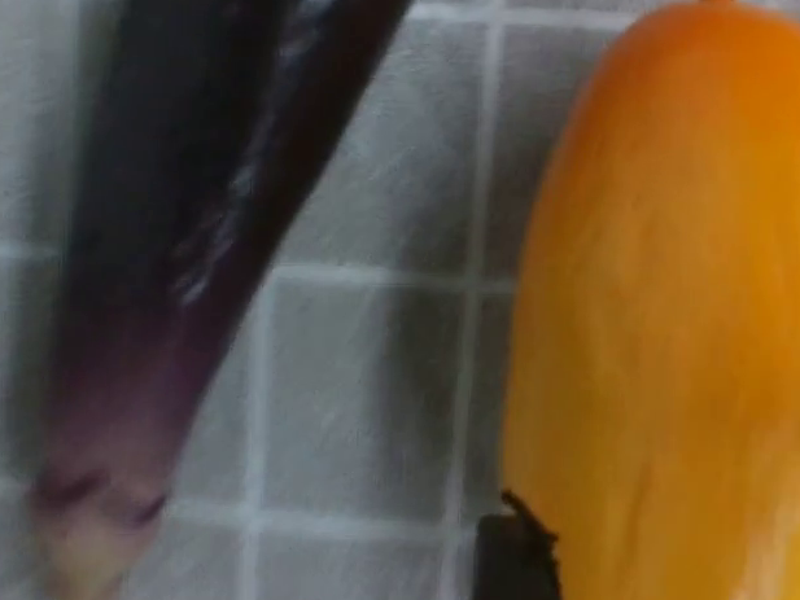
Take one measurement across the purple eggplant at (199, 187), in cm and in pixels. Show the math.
Real span ≈ 3.6 cm
Edges: (85, 131), (286, 230)
Span in pixels = sqrt((286 - 85)^2 + (230 - 131)^2) = 224 px
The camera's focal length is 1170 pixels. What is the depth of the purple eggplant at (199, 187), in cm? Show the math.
Distance from the camera = focal length * real span / span in pixels = 1170 * 3.6 / 224 = 18.8 cm
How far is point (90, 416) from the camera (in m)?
0.188
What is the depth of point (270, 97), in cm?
17.2
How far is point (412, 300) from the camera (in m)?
0.202
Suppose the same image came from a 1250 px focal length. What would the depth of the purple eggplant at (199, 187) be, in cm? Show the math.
Distance from the camera = focal length * real span / span in pixels = 1250 * 3.6 / 224 = 20.1 cm
